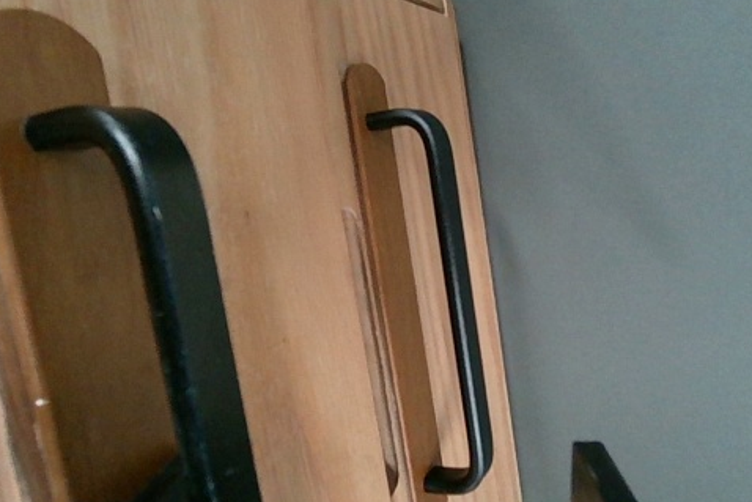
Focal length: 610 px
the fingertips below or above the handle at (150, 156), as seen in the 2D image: below
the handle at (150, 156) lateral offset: left by 1.5 inches
